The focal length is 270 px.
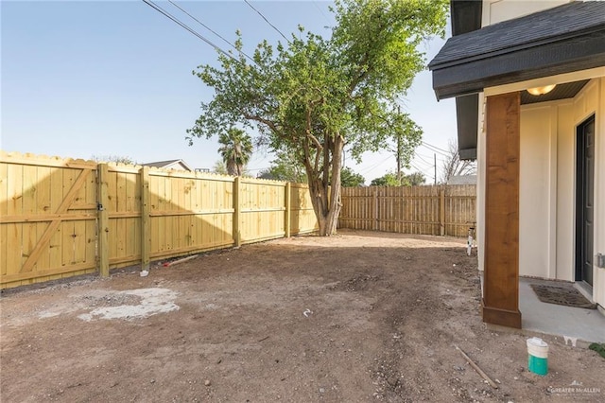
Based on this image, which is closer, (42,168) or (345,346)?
(345,346)

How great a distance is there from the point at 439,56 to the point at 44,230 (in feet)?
18.2

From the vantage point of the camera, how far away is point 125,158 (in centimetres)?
2714

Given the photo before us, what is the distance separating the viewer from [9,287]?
373 centimetres

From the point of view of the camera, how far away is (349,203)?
472 inches

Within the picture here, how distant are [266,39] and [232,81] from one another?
5.55 ft

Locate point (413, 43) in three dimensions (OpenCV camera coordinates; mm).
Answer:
(3827, -5423, 9469)

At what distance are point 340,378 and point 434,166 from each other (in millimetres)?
33013

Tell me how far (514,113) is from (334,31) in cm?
864

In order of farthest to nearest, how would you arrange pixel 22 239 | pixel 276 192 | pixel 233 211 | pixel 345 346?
pixel 276 192
pixel 233 211
pixel 22 239
pixel 345 346

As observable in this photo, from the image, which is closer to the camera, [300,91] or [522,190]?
[522,190]

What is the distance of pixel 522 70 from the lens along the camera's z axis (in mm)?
2225

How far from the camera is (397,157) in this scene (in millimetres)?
12500

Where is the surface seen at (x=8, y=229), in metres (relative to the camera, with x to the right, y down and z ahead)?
(-3.93, 0.37, 3.68)

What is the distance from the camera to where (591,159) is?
3227mm

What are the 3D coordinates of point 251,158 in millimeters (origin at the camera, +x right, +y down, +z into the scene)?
(-4419, -3759, 24016)

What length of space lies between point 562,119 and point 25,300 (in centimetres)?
757

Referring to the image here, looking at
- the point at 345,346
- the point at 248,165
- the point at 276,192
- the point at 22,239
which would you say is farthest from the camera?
the point at 248,165

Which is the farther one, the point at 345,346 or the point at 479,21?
the point at 479,21

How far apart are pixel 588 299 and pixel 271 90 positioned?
320 inches

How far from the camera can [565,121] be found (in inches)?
149

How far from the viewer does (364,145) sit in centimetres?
1118

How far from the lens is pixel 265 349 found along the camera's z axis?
7.57 feet
